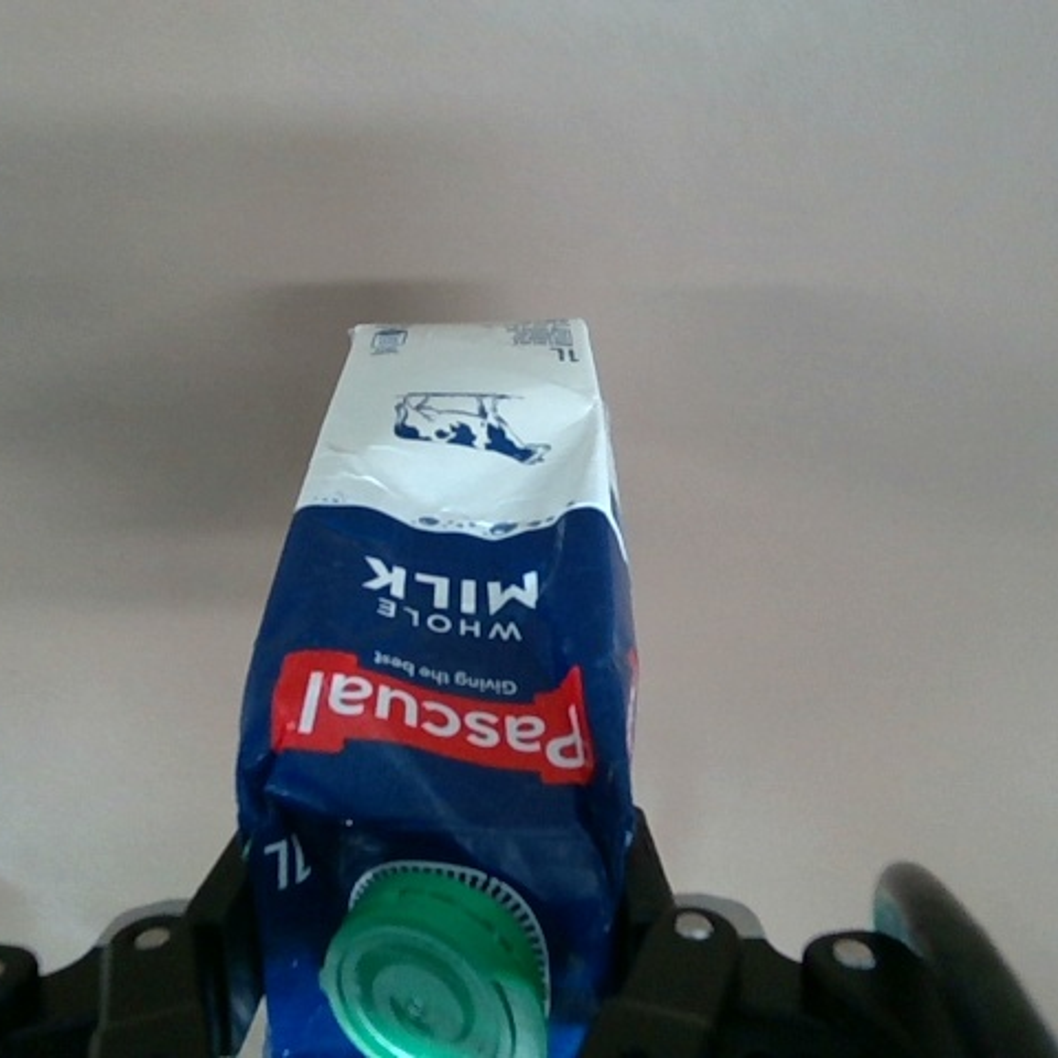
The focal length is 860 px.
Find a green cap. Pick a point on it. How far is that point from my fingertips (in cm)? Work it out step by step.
Where the fingertips would meet: at (444, 843), depth ≈ 16.4 cm
Green cap: at (435, 975), depth ≈ 11.9 cm
Forward = object depth − fingertip depth = 11.9 − 16.4 = -4.5 cm
Right of the fingertips ≈ 0.2 cm
Down from the fingertips ≈ 0.2 cm
Distance = √(forward² + right² + down²) = √((-4.5)² + 0.2² + 0.2²) = 4.5 cm
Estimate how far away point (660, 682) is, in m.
0.537
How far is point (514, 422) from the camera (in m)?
0.216
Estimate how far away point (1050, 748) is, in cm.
57.3
